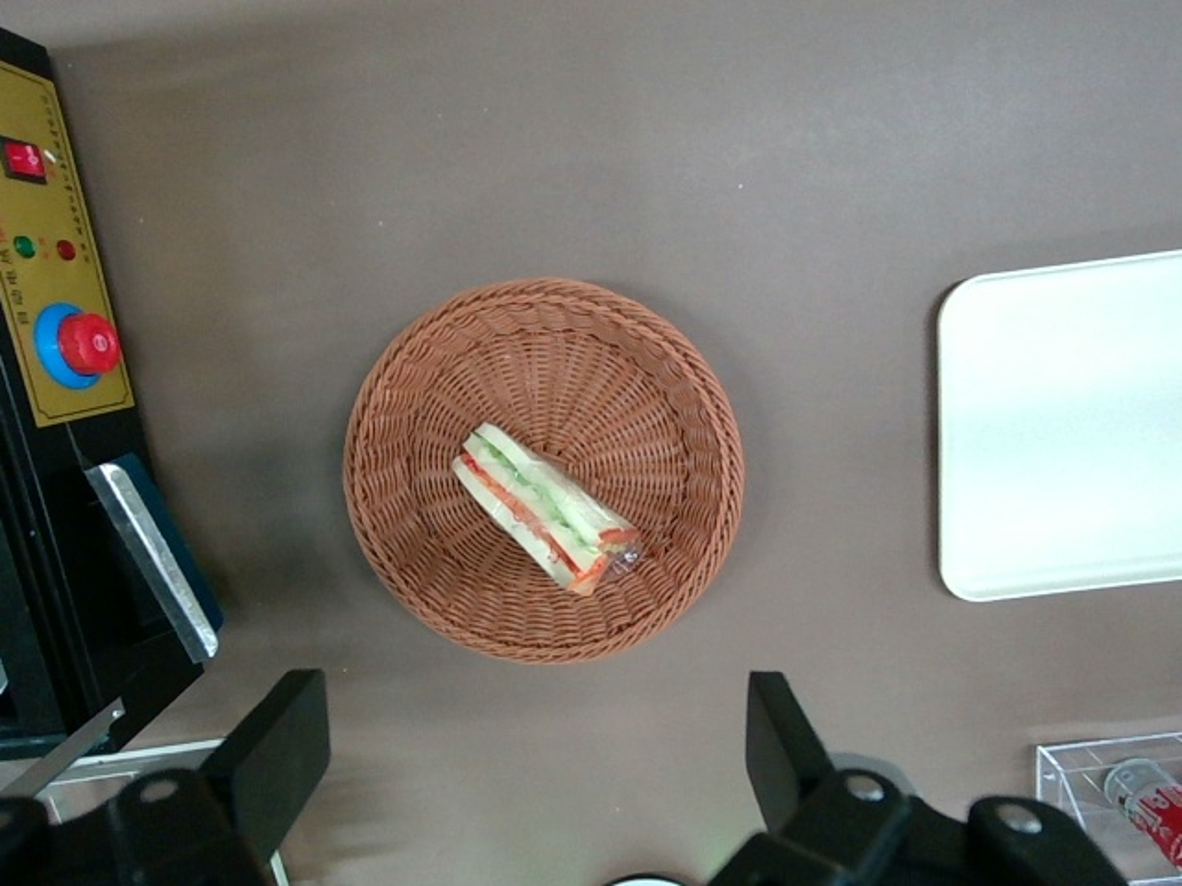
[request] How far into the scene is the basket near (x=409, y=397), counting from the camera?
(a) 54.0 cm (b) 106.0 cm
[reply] (a)
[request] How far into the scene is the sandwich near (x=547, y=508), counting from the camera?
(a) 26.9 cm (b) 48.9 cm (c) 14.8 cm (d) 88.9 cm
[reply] (b)
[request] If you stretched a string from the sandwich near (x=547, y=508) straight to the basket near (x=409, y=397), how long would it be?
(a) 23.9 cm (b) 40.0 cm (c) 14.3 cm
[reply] (c)
